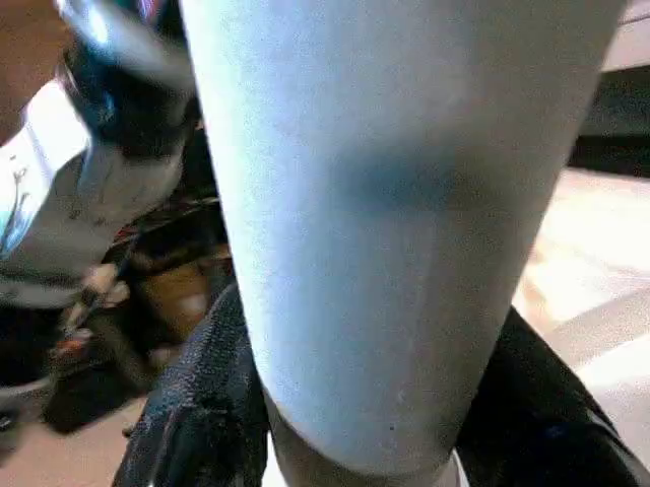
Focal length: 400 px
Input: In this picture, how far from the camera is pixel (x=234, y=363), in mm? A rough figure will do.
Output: 74 millimeters
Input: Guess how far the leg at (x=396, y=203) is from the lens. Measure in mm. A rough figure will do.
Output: 44 millimeters
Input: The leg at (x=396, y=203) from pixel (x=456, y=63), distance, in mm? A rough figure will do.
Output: 15 millimeters
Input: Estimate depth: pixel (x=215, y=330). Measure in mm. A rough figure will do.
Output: 80 millimeters
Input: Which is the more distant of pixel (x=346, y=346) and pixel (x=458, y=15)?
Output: Pixel (x=346, y=346)
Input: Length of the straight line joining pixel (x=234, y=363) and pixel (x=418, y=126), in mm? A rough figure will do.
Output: 55 millimeters
